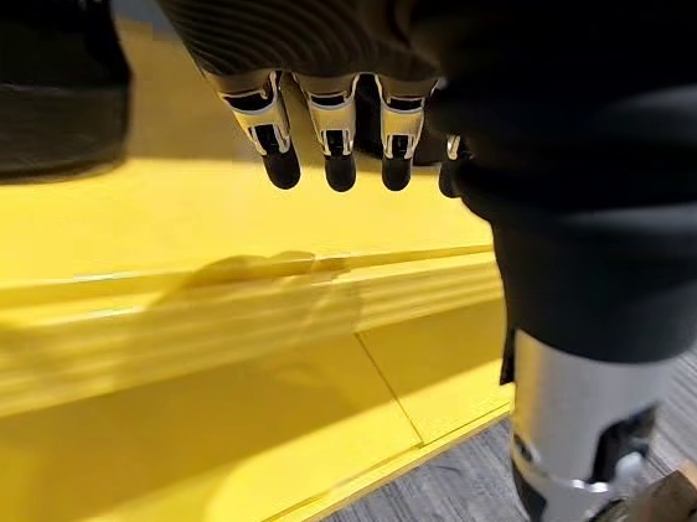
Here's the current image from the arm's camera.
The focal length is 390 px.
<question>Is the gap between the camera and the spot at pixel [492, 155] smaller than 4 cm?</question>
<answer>No</answer>
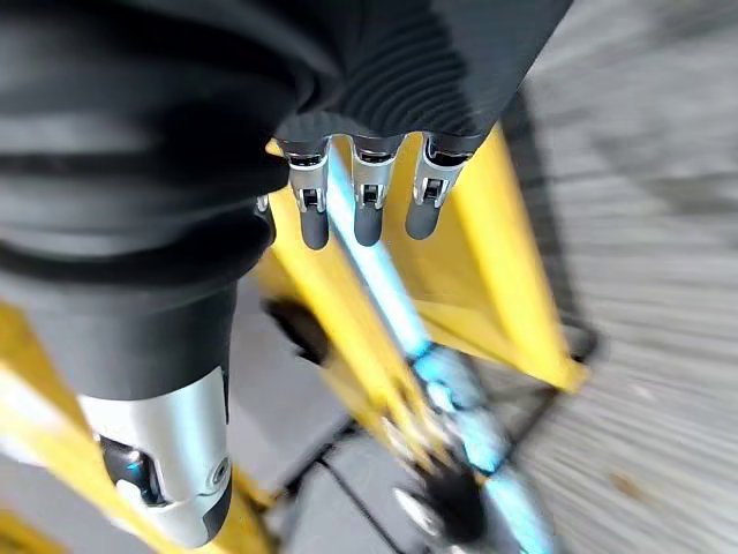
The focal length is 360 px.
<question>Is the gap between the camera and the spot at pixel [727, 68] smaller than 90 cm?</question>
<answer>Yes</answer>
